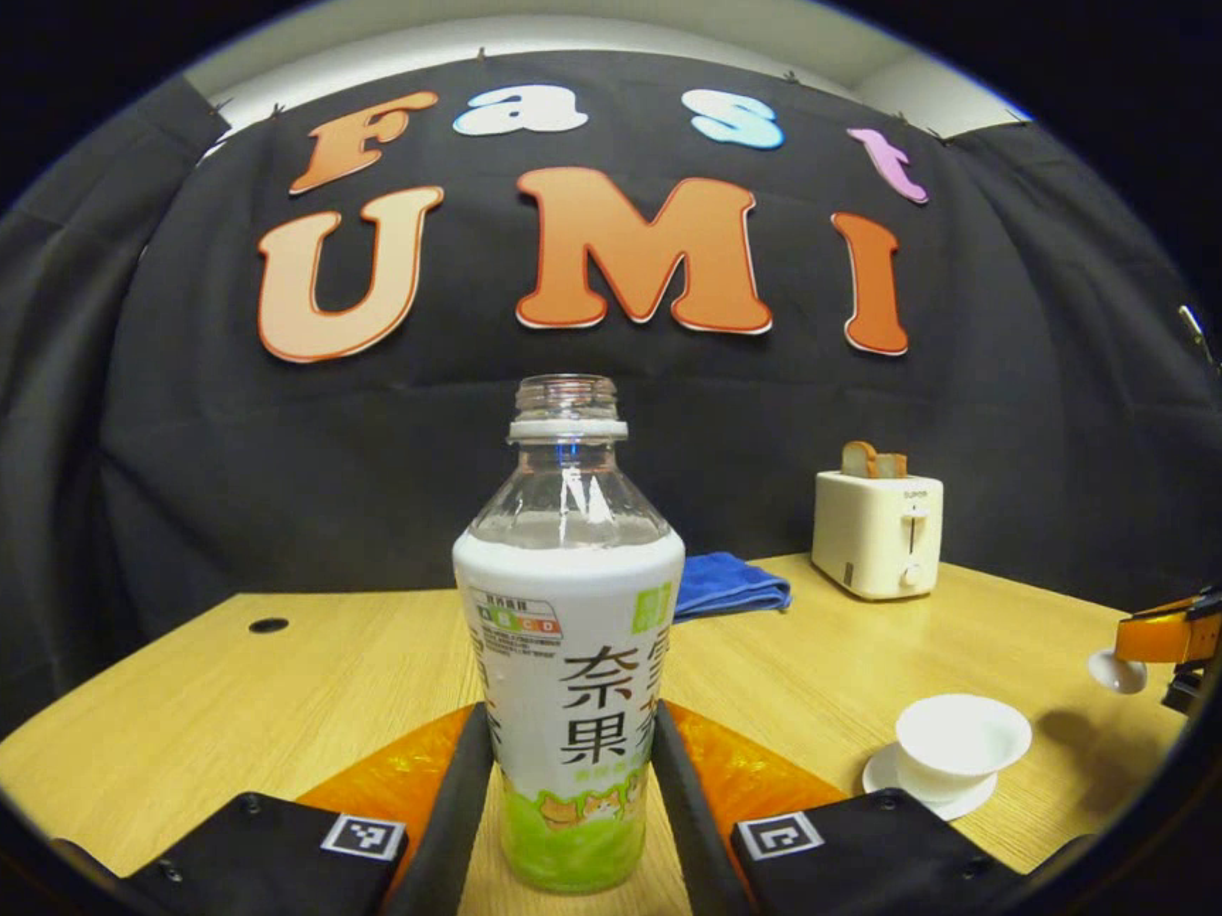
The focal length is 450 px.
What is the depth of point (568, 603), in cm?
9.1
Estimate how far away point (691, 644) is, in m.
0.439
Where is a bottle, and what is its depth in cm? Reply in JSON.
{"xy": [571, 552], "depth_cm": 9.1}
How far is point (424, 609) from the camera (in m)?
0.570
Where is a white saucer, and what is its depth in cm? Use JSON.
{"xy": [880, 772], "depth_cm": 18.2}
